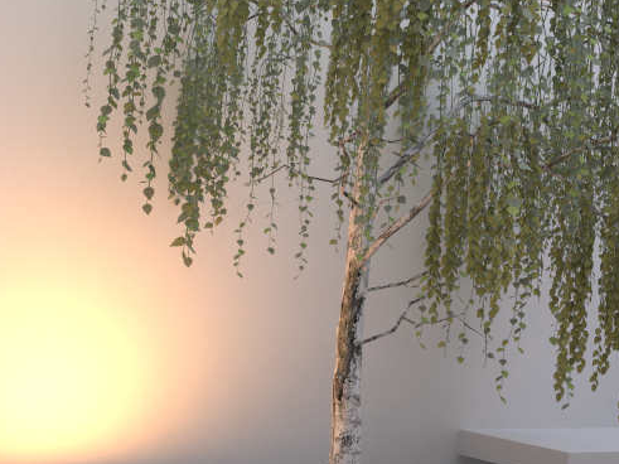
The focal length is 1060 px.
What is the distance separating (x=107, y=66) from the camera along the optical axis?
332 centimetres

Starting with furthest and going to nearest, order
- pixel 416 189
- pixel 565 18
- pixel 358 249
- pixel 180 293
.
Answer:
pixel 416 189 > pixel 180 293 > pixel 358 249 > pixel 565 18

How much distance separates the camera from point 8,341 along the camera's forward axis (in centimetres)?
352

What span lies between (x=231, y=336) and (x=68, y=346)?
1.84 ft

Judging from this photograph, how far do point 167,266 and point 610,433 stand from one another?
2.06 meters

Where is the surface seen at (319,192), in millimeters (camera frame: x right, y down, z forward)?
(36, -146, 4024)

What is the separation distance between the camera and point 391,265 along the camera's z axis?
416cm

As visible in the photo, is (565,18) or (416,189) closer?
(565,18)

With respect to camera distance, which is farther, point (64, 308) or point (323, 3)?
point (64, 308)

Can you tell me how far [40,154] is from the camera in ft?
11.7

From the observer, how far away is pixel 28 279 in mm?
3549

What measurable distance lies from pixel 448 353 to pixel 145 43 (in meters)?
1.68

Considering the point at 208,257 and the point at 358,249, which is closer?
the point at 358,249

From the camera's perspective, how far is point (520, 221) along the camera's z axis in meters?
2.69

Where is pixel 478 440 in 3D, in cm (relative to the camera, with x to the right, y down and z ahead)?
(68, 84, 417)

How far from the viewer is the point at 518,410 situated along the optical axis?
14.6 feet

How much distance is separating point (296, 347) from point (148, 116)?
108cm

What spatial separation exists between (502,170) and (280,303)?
147 cm

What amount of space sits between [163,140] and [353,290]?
867mm

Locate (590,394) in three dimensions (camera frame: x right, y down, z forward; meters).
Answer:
(1.27, 0.73, 4.62)

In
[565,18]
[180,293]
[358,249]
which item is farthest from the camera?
[180,293]

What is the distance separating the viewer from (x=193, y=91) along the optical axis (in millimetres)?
3103

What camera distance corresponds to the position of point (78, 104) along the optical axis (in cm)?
364
